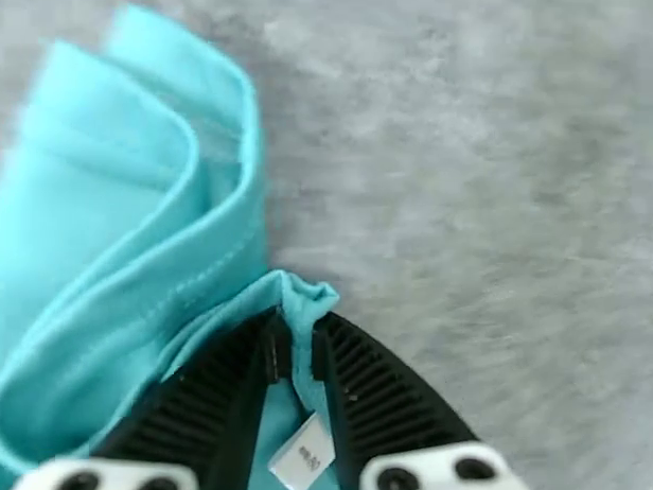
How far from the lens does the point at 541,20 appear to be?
107 millimetres

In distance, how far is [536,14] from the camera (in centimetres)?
10.7

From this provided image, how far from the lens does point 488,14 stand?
0.347ft

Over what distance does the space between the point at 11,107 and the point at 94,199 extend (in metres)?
0.027

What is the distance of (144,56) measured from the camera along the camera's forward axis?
10.0cm

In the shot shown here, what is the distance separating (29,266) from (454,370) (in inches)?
4.43

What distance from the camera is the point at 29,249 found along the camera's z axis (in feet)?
0.346

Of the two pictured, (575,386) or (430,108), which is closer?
(430,108)

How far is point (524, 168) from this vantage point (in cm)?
12.1

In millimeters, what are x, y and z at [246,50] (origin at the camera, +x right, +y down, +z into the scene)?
(-17, -42, 104)

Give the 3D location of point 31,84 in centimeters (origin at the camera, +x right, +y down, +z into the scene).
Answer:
(-6.4, -3.5, 10.3)

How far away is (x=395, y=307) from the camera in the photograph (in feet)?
0.427

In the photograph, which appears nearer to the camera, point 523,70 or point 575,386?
point 523,70

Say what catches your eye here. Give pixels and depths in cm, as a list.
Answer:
- small white label (302, 458): 13.0 cm
- teal shirt (115, 205): 10.7 cm

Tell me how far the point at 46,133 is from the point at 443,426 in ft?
0.324

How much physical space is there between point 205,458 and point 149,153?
0.063 metres

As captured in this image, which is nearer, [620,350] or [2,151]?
[2,151]

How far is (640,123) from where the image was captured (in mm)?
118
